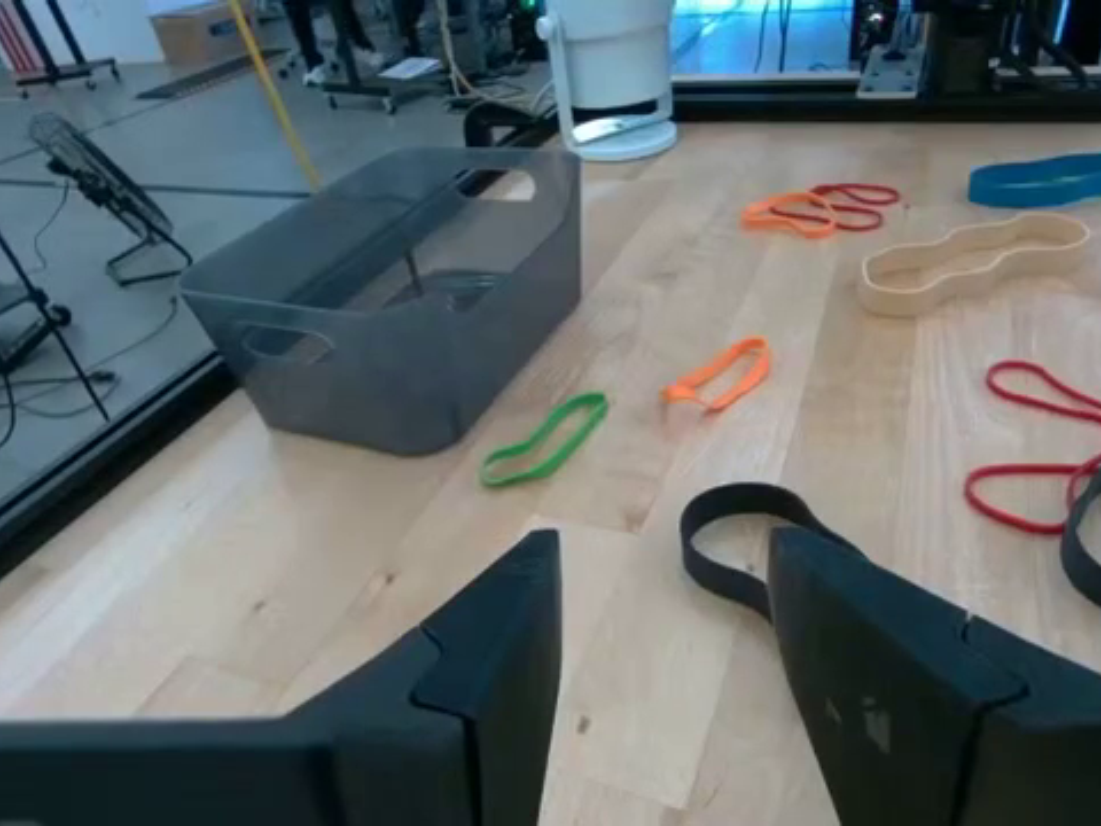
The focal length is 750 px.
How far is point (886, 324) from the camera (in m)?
0.40
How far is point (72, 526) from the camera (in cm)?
33.4
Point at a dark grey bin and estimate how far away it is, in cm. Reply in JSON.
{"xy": [372, 365], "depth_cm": 31.7}
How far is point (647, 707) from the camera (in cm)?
23.4
